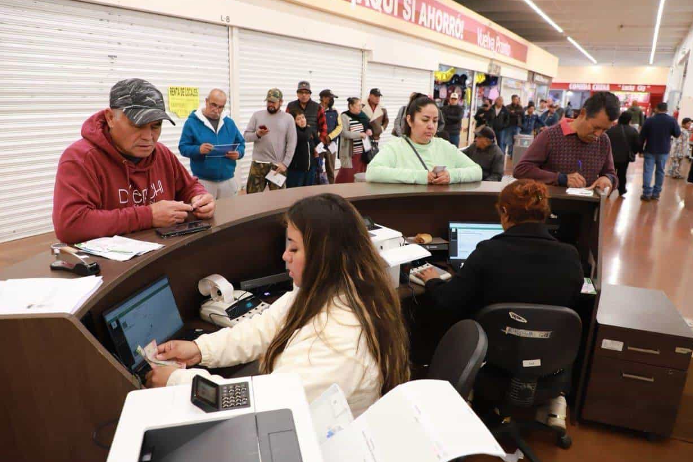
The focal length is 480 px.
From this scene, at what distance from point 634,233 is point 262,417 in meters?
6.84

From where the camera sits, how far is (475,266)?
2223 mm

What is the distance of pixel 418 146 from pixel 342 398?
8.11 feet

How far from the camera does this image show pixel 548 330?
2054mm

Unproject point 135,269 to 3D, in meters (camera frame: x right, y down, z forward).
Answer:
(-0.66, 0.12, 1.48)

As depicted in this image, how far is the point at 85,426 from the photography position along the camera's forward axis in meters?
1.25

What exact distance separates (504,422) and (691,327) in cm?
123

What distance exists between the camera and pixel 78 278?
4.52ft

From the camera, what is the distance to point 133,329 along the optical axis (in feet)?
5.34

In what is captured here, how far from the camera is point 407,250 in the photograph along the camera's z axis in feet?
7.97

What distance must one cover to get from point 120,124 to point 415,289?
5.34 ft

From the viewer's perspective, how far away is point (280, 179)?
15.2ft

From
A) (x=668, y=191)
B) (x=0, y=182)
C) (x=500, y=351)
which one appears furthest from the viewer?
(x=668, y=191)

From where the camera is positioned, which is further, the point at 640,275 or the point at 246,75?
the point at 246,75

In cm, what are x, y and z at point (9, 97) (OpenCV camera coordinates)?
(-311, -123, 435)

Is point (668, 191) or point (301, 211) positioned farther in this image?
point (668, 191)

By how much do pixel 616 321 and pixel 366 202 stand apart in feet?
5.03

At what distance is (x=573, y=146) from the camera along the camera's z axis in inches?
126

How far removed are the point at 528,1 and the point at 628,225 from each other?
828cm

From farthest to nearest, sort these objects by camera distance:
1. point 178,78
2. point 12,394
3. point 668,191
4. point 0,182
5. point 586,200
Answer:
point 668,191, point 178,78, point 0,182, point 586,200, point 12,394

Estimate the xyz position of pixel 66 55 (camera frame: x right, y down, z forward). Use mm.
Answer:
(-2791, -1744, 4710)

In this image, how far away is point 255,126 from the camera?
209 inches

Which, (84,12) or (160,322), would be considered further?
(84,12)
